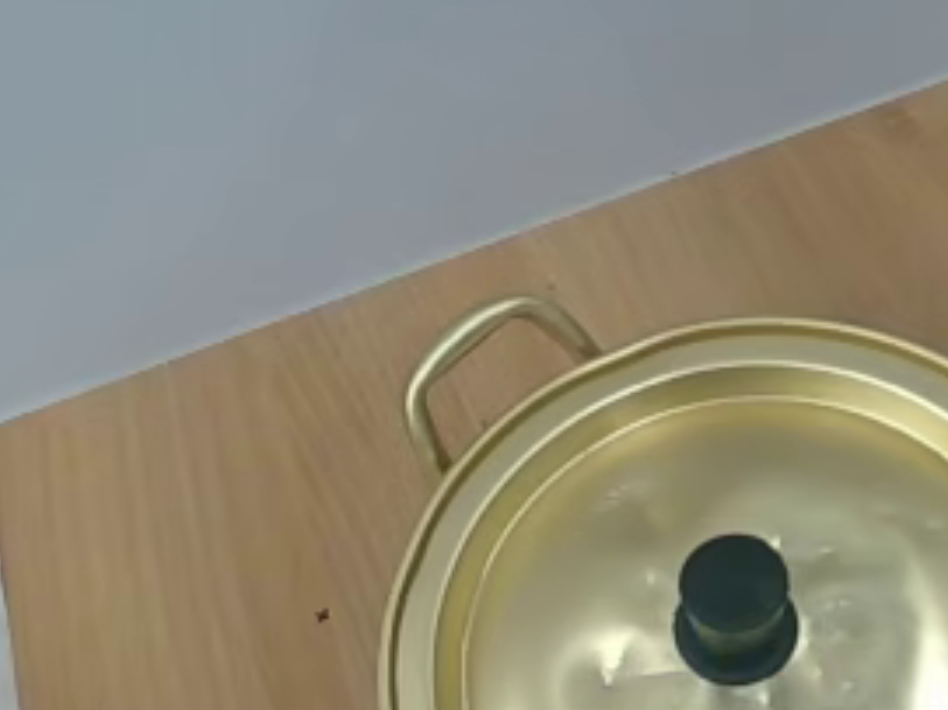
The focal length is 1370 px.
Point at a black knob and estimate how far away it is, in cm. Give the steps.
Location: (736, 589)
Opposite edges: (736, 536), (736, 683)
Span in pixels = 683 − 536 = 147 px
Real span ≈ 3.3 cm
Depth = focal length × real span ÷ span in pixels = 1370 × 3.3 ÷ 147 = 30.8 cm
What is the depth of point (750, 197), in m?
0.459
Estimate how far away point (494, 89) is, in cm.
41.2
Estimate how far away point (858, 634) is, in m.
0.299
